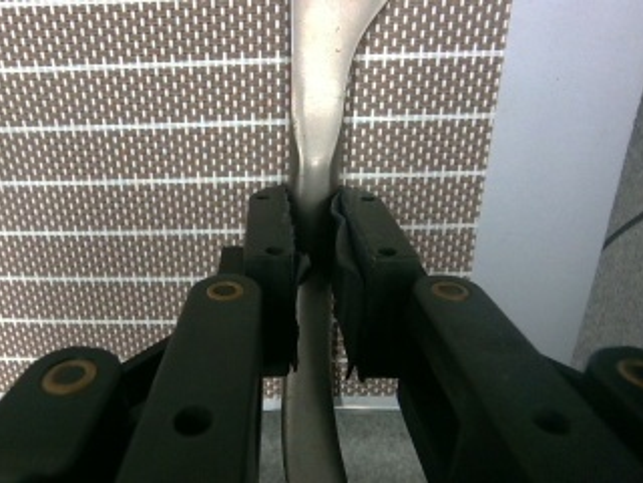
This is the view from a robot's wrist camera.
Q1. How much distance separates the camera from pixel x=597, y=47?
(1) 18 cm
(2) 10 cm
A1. (2)

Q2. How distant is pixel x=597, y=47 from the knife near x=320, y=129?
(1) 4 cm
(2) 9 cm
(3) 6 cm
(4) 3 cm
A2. (3)

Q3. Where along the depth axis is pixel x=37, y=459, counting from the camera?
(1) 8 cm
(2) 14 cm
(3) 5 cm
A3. (3)

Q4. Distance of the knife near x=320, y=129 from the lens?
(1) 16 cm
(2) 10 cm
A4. (2)

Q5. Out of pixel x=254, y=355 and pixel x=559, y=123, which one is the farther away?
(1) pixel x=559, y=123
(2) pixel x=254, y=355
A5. (1)

